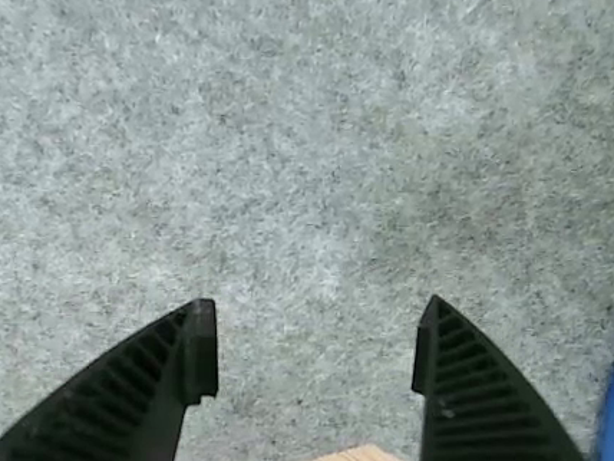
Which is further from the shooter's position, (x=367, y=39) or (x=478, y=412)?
(x=367, y=39)

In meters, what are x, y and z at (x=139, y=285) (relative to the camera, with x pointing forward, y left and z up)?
(0.199, 0.052, -0.017)

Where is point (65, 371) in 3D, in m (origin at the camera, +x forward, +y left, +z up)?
(0.209, 0.078, -0.046)

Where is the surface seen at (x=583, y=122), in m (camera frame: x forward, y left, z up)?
(0.189, -0.076, 0.030)

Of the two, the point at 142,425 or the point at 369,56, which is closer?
the point at 142,425

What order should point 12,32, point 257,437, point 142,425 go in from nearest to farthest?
point 142,425 < point 12,32 < point 257,437

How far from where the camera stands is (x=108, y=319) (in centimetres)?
20.3

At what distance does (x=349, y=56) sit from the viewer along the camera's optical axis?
177 mm

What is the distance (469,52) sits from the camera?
0.179m

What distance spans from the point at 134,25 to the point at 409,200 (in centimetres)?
9.2

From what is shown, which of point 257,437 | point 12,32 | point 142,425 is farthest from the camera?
point 257,437

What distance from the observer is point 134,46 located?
17.2 cm

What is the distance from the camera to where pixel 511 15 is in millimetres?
176

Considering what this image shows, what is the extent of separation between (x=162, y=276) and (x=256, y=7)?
8.4cm

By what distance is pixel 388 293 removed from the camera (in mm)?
205

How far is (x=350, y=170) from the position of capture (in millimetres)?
189

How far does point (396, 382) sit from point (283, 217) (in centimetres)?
6.8

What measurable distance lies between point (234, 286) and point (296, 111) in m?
0.058

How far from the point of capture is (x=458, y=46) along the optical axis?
0.178 meters

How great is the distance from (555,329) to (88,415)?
0.532ft

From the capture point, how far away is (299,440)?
22.6cm

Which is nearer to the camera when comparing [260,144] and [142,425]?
[142,425]

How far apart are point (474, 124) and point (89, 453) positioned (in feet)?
0.451
